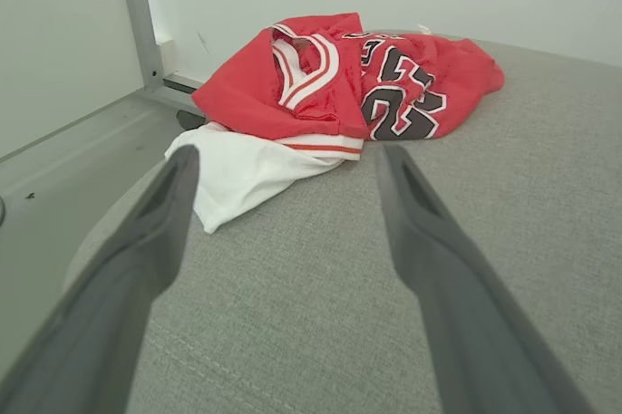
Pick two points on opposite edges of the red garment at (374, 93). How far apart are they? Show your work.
Actual size: about 21.7 cm
Edges: (229, 59), (467, 115)
Size in pixels = sqrt((467 - 229)^2 + (115 - 59)^2) = 244 px
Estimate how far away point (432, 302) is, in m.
0.077
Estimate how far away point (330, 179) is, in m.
0.312
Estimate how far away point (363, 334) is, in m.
0.224
